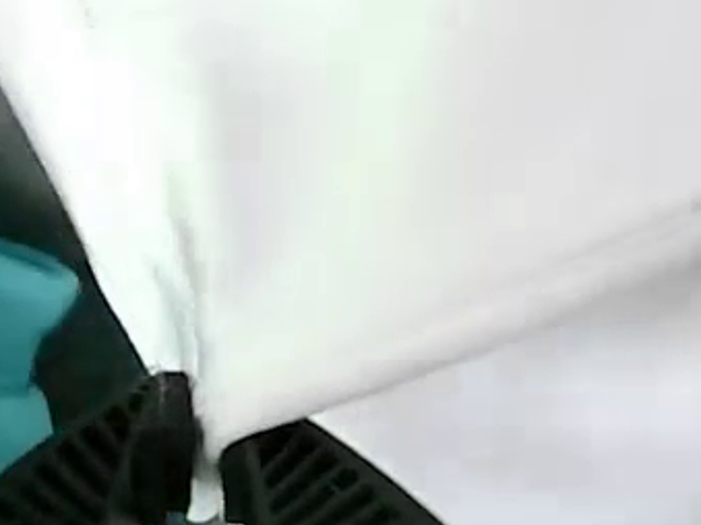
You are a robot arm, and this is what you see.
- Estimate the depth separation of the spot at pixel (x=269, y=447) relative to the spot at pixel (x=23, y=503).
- ~0.8 inches
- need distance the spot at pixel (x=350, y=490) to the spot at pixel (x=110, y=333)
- ~3.2 inches
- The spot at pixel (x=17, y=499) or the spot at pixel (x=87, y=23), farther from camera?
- the spot at pixel (x=87, y=23)
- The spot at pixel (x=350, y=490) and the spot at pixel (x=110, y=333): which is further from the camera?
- the spot at pixel (x=110, y=333)
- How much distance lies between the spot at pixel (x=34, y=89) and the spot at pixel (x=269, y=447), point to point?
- ~3.0 inches
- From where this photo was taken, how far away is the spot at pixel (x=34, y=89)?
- ~6.0 inches
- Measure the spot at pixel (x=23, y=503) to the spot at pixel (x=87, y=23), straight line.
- ~3.3 inches
